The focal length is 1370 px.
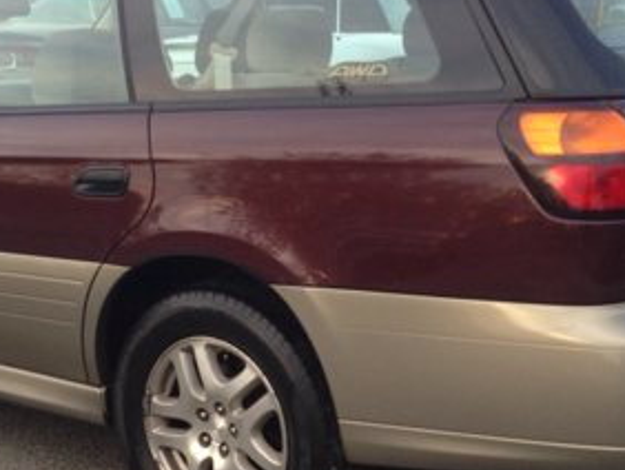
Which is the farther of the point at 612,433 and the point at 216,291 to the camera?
the point at 216,291

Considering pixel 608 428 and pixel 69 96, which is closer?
pixel 608 428

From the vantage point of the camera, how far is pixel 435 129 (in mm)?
3178

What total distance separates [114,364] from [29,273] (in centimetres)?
36

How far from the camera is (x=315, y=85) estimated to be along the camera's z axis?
3.46 metres

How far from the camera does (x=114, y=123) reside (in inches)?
149

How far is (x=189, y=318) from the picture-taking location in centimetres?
360

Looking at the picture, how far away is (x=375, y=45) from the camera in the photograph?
338 centimetres

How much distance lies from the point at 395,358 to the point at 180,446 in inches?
30.8

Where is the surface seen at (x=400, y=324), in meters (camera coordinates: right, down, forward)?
(0.20, 0.21, 3.22)

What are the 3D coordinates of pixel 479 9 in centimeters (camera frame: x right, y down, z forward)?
(38, -51, 322)

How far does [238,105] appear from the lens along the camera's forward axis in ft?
11.7

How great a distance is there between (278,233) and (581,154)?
78cm

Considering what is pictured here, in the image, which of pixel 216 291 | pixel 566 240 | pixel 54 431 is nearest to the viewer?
pixel 566 240

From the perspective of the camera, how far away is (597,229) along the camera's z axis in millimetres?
2989

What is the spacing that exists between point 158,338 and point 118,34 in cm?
89

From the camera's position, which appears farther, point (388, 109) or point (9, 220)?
point (9, 220)

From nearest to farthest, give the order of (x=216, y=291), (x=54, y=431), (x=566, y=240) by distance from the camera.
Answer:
(x=566, y=240)
(x=216, y=291)
(x=54, y=431)

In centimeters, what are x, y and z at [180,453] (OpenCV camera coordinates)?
(-36, 60, 372)

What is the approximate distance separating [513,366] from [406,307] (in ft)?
0.95

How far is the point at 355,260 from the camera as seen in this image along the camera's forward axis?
3.27 m

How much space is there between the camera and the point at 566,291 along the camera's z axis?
3.02 metres

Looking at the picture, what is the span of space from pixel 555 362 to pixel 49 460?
2.08m
